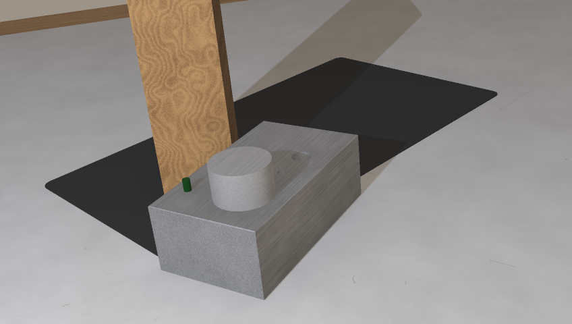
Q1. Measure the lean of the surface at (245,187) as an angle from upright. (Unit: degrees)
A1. 0

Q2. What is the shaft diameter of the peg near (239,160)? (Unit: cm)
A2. 4.1

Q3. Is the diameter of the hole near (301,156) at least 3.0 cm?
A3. No

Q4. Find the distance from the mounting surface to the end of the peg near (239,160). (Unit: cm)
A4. 2.4

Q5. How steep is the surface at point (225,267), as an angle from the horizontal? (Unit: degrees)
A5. 90

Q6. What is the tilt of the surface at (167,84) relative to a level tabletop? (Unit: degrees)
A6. 90

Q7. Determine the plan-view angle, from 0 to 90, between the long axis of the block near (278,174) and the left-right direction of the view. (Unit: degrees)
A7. 60

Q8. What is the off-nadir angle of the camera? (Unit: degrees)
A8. 63

